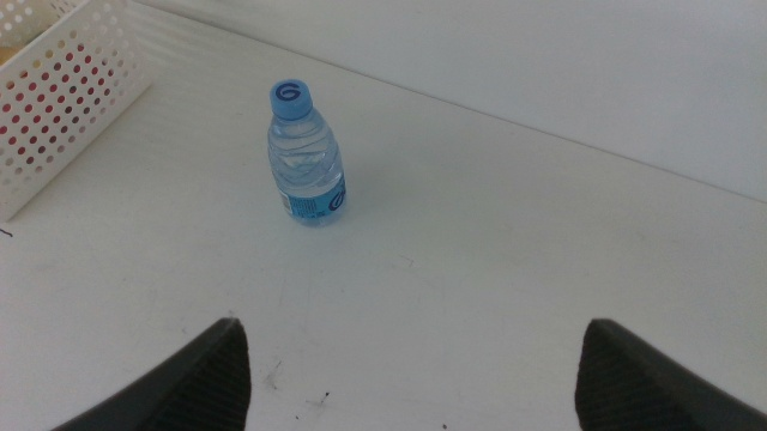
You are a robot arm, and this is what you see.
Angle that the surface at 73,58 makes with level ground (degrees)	84
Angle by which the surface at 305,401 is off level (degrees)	0
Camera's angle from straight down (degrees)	34
